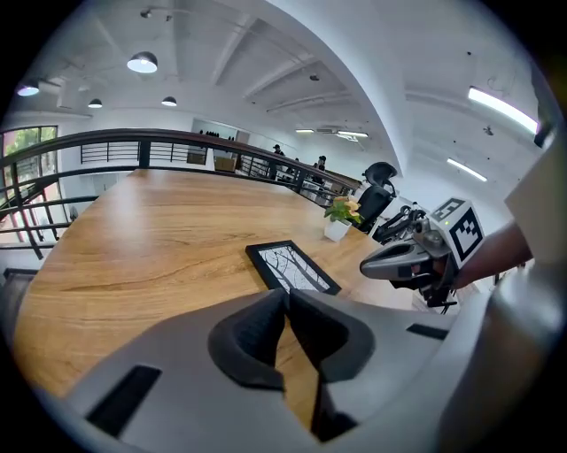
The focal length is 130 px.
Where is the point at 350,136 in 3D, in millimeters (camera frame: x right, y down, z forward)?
(2517, -3380, 4222)

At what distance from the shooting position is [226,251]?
8.92 inches

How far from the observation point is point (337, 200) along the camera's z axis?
1.299ft

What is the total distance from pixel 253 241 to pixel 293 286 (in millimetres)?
133

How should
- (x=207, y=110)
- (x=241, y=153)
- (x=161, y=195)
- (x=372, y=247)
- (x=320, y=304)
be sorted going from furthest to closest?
1. (x=207, y=110)
2. (x=241, y=153)
3. (x=372, y=247)
4. (x=161, y=195)
5. (x=320, y=304)

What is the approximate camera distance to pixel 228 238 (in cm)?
26.1

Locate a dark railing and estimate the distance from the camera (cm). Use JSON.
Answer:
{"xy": [177, 141], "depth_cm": 58.3}

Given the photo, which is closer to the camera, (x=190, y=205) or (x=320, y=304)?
(x=320, y=304)

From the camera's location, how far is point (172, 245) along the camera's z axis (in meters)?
0.188

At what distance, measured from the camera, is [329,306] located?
0.072 meters

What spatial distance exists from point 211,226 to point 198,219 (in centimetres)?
4.3

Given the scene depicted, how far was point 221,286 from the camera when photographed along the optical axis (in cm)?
16.4

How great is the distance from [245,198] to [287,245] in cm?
30.9

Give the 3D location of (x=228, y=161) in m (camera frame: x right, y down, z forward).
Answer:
(-2.347, -2.707, 5.086)

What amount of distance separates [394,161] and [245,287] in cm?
444.1

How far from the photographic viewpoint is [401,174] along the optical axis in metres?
3.476

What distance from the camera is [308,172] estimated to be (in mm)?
1300

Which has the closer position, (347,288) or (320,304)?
(320,304)
